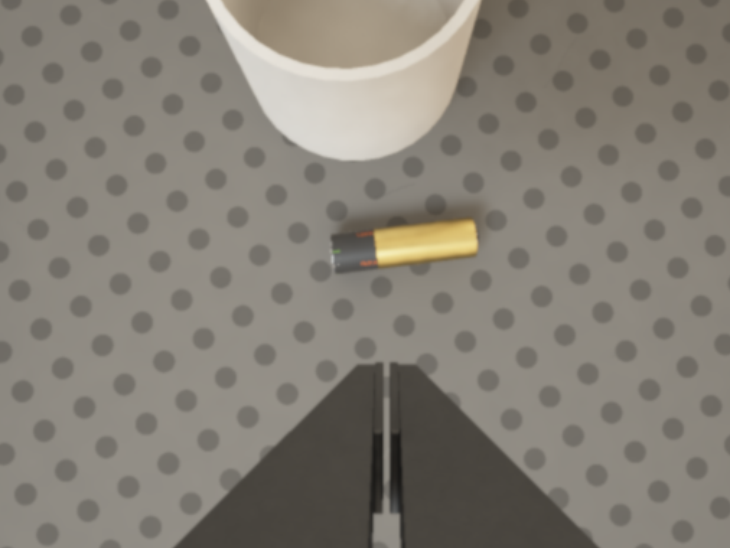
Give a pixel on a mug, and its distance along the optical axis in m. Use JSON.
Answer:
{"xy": [348, 32], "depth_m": 0.247}

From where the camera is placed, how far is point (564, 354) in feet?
0.780

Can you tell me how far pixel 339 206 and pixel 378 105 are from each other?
59 mm

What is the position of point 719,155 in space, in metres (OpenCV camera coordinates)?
(0.130, -0.044, 0.244)

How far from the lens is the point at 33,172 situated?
0.249 m

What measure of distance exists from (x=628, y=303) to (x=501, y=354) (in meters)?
0.050

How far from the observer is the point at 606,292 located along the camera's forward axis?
0.786 ft

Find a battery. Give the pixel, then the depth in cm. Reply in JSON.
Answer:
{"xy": [404, 245], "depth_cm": 22.9}

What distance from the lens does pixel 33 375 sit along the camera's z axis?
0.794 feet

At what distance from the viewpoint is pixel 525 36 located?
25.0cm

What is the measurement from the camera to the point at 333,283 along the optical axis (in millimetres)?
243

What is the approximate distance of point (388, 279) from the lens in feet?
0.794

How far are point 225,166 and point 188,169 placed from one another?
0.014m

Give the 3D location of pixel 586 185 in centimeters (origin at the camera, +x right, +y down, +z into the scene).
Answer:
(8.1, -3.2, 24.4)

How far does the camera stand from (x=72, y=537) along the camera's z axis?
0.236 meters
